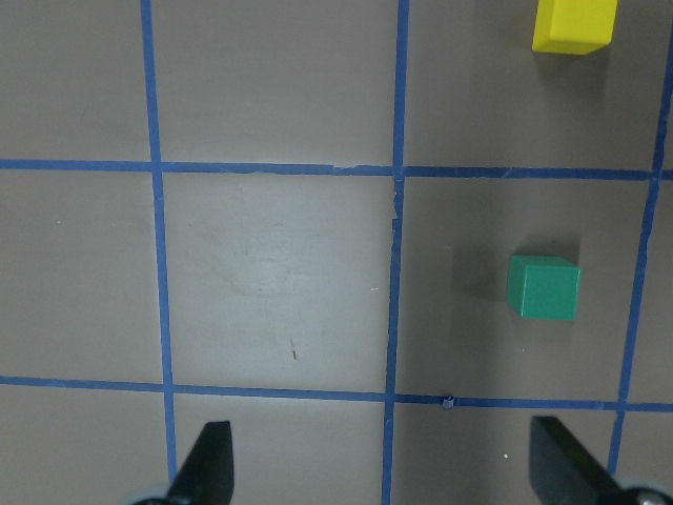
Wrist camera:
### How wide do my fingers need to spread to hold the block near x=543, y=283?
around 62 mm

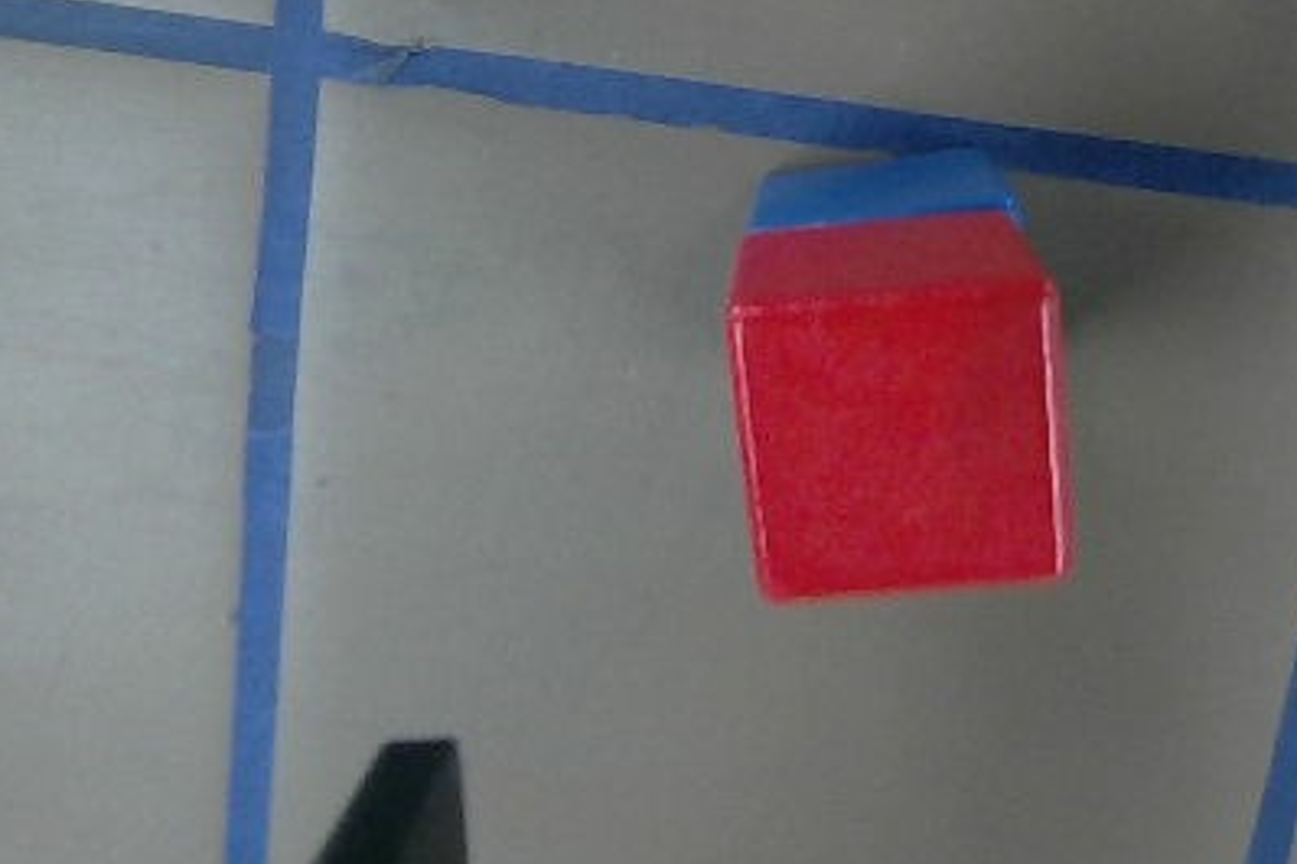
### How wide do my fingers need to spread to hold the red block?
around 48 mm

